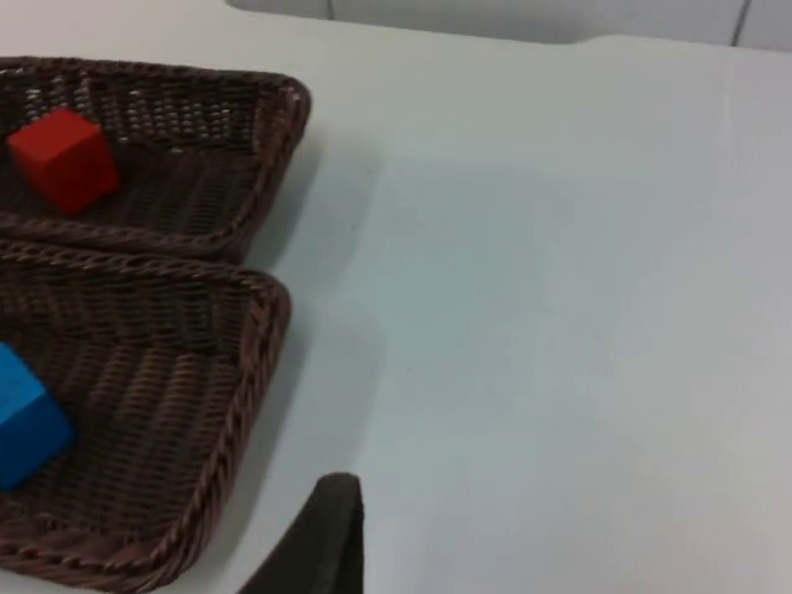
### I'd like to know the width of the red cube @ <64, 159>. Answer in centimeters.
6.7 centimeters

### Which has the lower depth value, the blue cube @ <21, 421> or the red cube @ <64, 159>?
the blue cube

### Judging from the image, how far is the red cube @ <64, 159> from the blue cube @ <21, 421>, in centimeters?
21.4 centimeters

